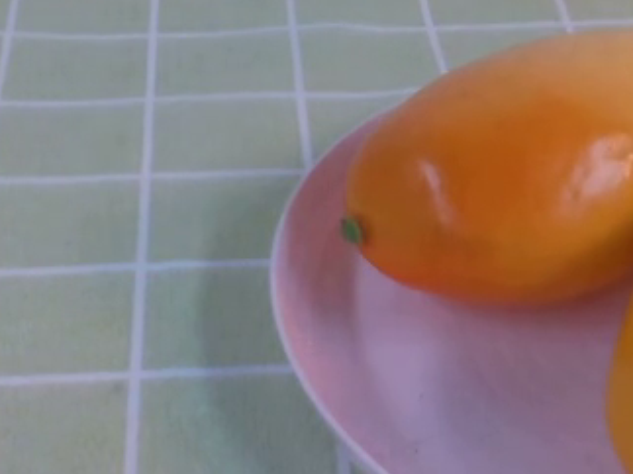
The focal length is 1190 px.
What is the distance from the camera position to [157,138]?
37.1cm

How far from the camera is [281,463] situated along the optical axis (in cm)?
27.3

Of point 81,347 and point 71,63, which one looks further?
point 71,63

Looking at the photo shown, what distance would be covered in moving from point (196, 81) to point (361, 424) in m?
0.161

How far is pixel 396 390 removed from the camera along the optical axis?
0.930ft

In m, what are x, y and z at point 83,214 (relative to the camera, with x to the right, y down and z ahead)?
(-0.067, -0.006, 0.341)

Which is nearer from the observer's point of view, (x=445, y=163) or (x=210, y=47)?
(x=445, y=163)

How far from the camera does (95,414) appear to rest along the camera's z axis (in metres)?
0.283

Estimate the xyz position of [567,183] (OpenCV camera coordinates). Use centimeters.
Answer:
(5.8, -1.2, 27.6)

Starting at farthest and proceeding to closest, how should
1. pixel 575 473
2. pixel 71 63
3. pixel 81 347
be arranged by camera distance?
1. pixel 71 63
2. pixel 81 347
3. pixel 575 473

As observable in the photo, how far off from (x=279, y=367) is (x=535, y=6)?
0.201 meters

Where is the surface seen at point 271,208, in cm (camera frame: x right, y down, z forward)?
(-1.3, -0.8, 34.4)

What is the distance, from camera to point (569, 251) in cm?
28.0

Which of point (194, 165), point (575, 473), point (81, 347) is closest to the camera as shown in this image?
point (575, 473)

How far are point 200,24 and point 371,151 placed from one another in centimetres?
14.7

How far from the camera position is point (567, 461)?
0.888 ft

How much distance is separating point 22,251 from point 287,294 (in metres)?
0.080

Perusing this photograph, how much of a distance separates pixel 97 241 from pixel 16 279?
25 mm

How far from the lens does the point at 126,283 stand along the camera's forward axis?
31.9 centimetres

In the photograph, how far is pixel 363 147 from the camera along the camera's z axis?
303 millimetres

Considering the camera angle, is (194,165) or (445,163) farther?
(194,165)

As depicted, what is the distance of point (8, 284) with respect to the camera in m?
0.318
